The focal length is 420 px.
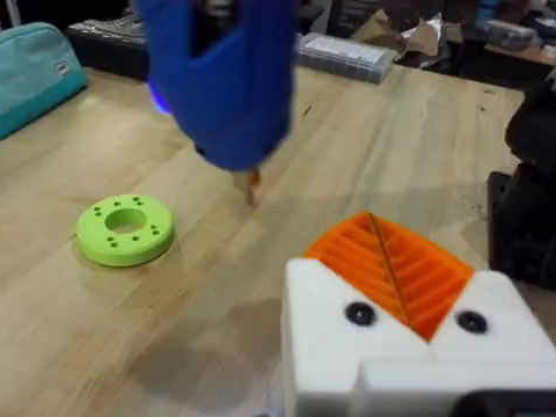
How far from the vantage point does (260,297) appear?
14.38 inches

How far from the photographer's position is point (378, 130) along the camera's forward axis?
0.65 metres

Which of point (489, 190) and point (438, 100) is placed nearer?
point (489, 190)

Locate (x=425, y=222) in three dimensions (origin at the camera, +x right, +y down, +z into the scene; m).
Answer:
(0.165, 0.016, 0.477)

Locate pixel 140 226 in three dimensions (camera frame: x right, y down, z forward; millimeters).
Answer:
(-134, 18, 409)

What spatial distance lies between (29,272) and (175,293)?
128mm

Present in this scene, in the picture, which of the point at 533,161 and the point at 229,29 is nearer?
the point at 229,29

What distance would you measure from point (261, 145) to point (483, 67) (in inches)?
66.01

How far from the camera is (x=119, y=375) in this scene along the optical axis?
29.4 cm

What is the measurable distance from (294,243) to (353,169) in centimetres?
17.4

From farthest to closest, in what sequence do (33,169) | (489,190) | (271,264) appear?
(489,190), (33,169), (271,264)

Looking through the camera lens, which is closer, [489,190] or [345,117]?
[489,190]

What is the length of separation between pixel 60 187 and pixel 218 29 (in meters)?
0.41

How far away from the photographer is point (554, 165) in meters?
0.38

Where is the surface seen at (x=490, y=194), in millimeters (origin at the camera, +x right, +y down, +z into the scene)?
(259, -18, 520)

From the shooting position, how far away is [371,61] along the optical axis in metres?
0.80

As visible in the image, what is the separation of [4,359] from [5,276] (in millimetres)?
86

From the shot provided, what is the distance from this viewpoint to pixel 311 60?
832 millimetres

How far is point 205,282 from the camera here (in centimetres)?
37.2

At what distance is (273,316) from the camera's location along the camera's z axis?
0.35 meters

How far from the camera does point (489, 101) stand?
2.612 feet

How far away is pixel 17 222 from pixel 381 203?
388 mm

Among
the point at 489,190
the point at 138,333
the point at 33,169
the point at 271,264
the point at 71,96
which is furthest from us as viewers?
the point at 71,96
